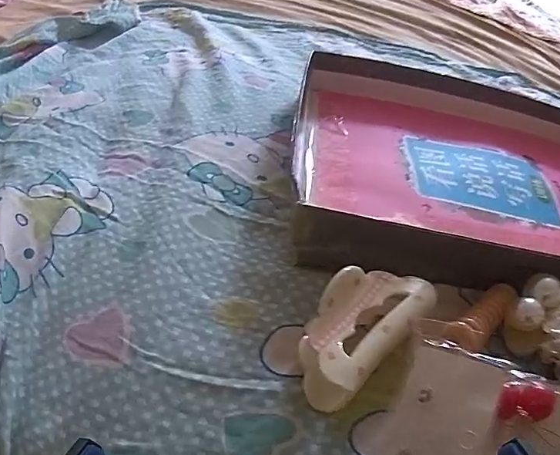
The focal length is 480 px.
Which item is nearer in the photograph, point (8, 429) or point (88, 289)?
point (8, 429)

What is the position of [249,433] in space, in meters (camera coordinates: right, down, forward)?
(-0.013, 0.082, 0.177)

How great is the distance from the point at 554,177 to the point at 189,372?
1.102 ft

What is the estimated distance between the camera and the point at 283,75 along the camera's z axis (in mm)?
433

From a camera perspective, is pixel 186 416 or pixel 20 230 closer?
pixel 186 416

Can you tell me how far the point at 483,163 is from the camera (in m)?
0.35

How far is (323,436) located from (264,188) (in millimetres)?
164

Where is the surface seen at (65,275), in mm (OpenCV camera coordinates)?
(-112, 21, 229)

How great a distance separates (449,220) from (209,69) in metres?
0.26

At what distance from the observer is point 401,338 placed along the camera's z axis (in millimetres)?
192

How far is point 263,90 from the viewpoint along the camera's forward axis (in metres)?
0.40

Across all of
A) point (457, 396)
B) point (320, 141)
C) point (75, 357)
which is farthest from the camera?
point (320, 141)

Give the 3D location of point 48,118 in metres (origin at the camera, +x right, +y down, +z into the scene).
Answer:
(-0.188, -0.096, 0.352)

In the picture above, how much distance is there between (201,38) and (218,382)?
411mm

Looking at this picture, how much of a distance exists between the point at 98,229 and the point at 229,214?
7.6 cm

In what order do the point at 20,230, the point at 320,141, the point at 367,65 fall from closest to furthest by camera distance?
the point at 20,230
the point at 320,141
the point at 367,65

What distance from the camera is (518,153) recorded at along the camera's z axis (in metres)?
0.38

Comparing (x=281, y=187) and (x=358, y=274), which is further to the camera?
(x=281, y=187)

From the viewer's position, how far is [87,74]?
16.62 inches

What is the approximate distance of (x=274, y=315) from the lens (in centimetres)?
22.0

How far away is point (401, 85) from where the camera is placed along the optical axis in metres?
0.40

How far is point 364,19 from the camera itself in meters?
0.62

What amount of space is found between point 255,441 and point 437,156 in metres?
0.26
